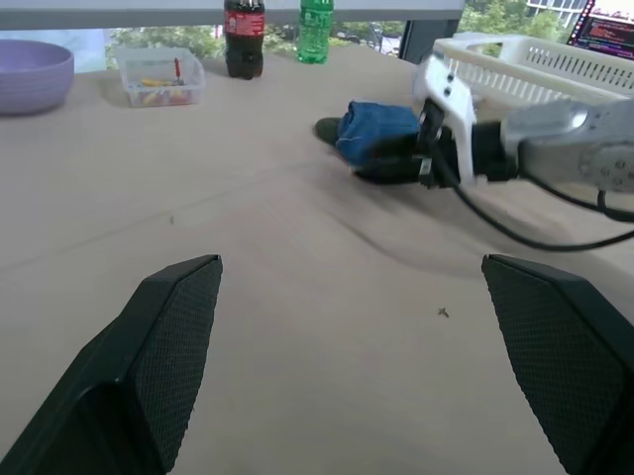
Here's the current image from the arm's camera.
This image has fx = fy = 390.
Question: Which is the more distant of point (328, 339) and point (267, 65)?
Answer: Point (267, 65) is more distant.

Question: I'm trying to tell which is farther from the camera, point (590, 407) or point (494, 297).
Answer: point (494, 297)

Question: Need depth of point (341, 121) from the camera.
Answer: That's 43.4 cm.

